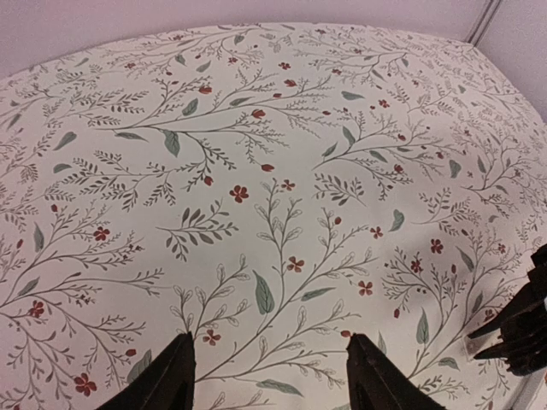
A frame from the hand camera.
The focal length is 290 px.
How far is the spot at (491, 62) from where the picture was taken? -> About 585 mm
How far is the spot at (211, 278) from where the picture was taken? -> About 216 mm
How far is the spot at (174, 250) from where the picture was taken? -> About 223 mm
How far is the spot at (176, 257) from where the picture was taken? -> About 221 mm
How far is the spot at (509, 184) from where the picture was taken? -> About 318 mm
